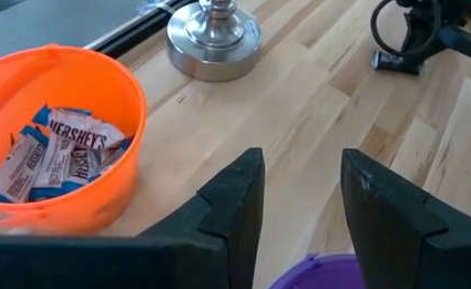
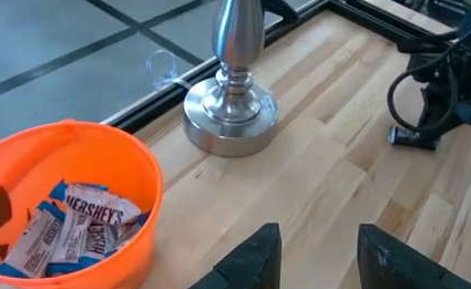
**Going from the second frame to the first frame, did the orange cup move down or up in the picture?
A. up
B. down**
A

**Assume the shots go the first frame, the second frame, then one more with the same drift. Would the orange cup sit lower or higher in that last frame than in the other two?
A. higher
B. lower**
B

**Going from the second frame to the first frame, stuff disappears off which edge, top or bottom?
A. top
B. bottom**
A

